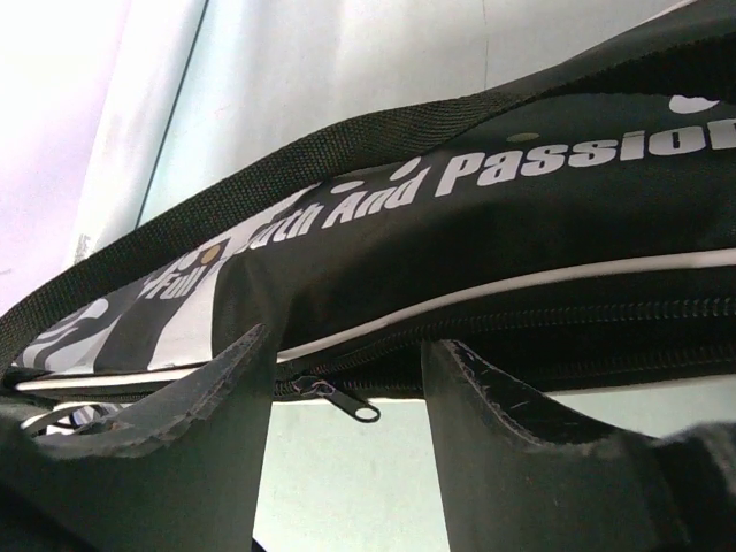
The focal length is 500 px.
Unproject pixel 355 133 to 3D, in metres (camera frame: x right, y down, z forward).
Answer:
(-0.004, -0.046, 0.160)

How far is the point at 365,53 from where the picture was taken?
11.20 inches

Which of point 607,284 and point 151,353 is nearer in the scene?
point 607,284

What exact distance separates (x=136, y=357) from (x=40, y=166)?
2.272ft

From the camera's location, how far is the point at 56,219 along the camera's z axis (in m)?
0.727

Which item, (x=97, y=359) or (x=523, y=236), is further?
(x=97, y=359)

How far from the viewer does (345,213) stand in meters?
0.149

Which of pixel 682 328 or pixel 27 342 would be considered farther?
pixel 27 342

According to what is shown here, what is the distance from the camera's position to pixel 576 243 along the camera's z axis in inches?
4.42

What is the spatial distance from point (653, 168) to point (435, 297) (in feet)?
0.187

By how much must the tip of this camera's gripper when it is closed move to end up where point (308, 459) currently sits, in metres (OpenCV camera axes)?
(-0.026, 0.084, 0.124)

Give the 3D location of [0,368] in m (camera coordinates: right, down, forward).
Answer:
(-0.152, 0.038, 0.198)

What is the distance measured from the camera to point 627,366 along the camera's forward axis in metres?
0.118

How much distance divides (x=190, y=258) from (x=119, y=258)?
1.07 inches

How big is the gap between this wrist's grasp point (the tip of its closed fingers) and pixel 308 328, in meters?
0.013

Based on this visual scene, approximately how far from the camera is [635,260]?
4.16 inches

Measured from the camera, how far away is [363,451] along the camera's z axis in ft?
0.792

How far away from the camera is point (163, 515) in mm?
62

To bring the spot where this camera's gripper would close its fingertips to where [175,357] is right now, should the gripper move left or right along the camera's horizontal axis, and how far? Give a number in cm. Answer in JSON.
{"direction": "left", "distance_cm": 5.9}

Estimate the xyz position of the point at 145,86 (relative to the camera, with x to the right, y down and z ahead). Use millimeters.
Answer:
(-237, -201, 515)

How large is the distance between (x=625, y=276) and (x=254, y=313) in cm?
10.1

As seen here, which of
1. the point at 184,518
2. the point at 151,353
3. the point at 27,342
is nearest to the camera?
the point at 184,518

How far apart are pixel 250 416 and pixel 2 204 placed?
2.519ft

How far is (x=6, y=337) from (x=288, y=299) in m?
0.133

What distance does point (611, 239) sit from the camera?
0.358 feet

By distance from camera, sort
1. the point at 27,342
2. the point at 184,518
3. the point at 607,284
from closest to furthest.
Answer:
the point at 184,518 → the point at 607,284 → the point at 27,342

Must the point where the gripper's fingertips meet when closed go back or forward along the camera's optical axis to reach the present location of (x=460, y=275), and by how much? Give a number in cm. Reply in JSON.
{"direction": "back", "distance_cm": 2.5}
